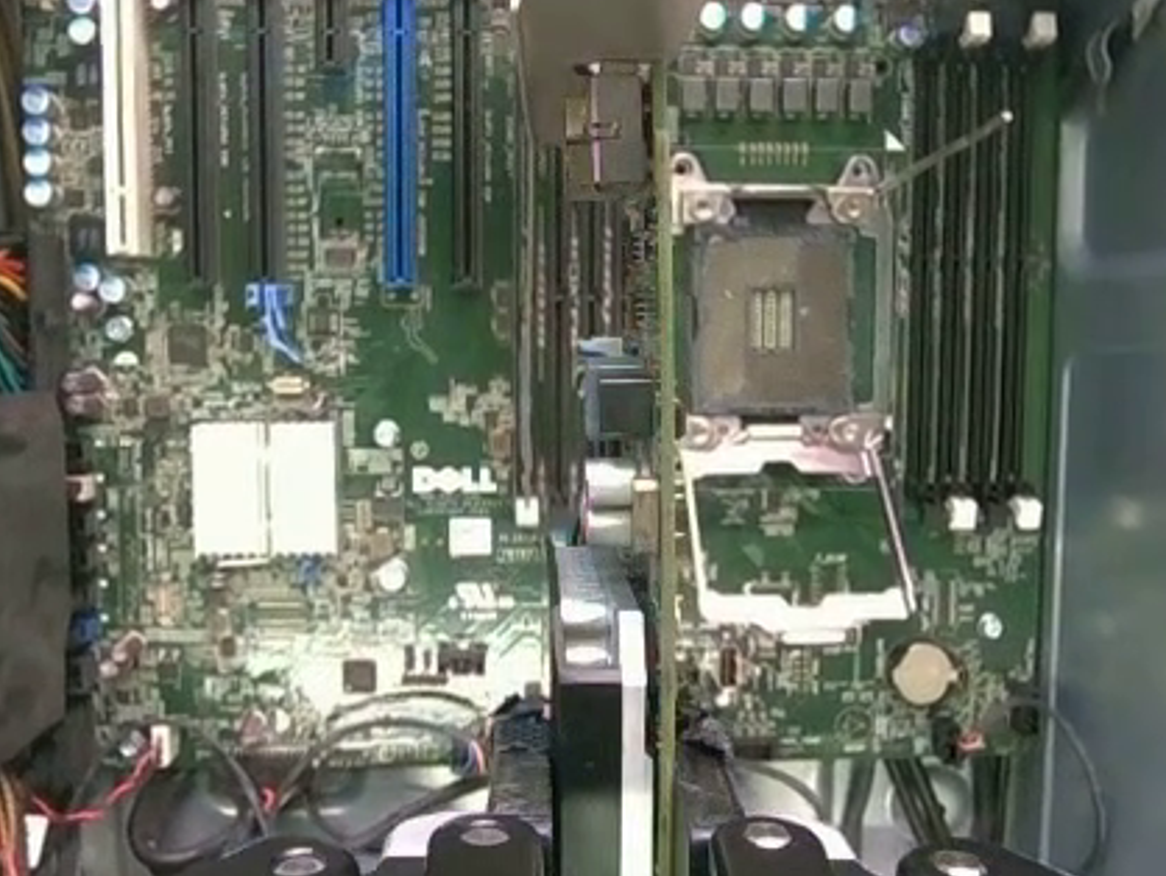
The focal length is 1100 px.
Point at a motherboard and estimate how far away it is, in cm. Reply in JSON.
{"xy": [305, 489], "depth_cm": 34.1}
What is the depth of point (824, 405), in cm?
34.7
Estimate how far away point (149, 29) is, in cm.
33.1
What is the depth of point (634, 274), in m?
0.342
